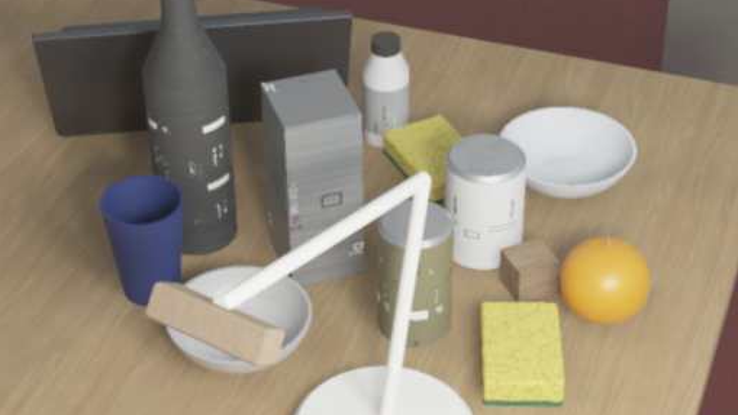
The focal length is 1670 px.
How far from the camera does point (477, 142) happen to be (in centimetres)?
154.3

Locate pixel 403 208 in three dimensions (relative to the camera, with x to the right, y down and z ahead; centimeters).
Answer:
(3.0, 0.1, 144.7)

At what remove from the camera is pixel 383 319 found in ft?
4.857

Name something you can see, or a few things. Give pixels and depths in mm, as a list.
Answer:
- block [529, 270]: 1511 mm
- sponge [521, 354]: 1435 mm
- bottle [190, 113]: 1490 mm
- can [429, 273]: 1430 mm

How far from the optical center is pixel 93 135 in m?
1.748

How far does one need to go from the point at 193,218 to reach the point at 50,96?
224 millimetres

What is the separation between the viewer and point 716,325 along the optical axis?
1.505m

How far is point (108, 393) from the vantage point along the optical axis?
144.3 cm

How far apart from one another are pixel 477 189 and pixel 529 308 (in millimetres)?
117

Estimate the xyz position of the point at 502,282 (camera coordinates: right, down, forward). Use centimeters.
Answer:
(12.4, 6.9, 155.2)

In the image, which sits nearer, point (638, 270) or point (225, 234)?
point (638, 270)

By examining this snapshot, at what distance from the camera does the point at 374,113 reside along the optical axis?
5.588ft

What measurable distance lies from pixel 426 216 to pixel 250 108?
0.364 metres

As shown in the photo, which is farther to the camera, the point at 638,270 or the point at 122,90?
the point at 122,90

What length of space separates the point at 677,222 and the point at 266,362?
0.670 metres

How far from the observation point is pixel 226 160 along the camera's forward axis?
1.548m

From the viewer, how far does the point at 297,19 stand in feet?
5.226

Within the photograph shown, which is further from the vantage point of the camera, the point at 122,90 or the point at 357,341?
the point at 122,90
